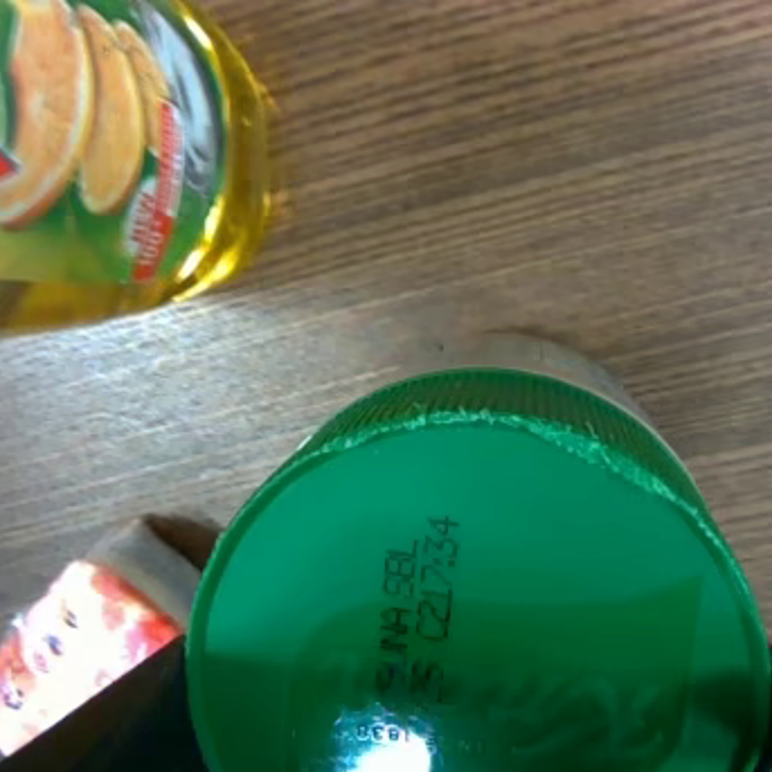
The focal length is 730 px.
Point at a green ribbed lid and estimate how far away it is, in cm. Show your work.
Pixel: (476, 633)
Endpoints: (201, 589), (748, 589)
Size in the image = 748 − 201 = 547 px
Real size ≈ 5.4 cm
Distance = focal length × real size ÷ size in the image = 730 × 5.4 ÷ 547 = 7.2 cm
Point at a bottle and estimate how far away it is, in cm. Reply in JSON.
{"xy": [16, 145], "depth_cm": 8.5}
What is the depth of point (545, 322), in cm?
15.5
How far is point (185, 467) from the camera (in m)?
0.169
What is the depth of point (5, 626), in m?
0.182
